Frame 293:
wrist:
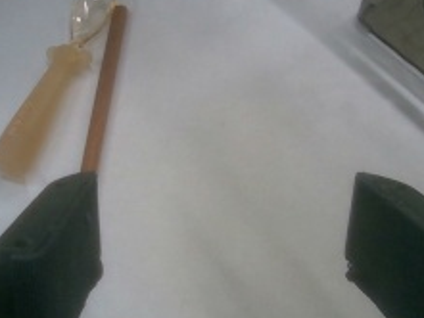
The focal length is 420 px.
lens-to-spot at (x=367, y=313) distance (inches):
6.6
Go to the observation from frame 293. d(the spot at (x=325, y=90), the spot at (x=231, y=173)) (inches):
2.6
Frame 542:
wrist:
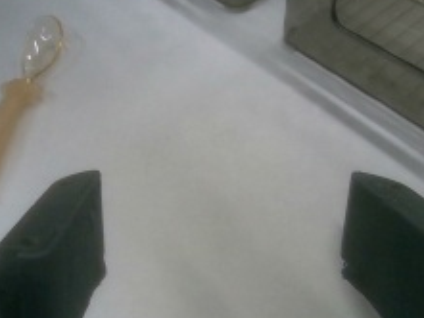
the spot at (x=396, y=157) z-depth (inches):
8.2
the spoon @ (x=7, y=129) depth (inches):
8.6
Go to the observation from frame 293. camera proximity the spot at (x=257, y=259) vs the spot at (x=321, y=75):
spot at (x=257, y=259)
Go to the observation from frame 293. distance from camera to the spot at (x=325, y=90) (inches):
8.4
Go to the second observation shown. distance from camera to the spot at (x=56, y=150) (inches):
8.6
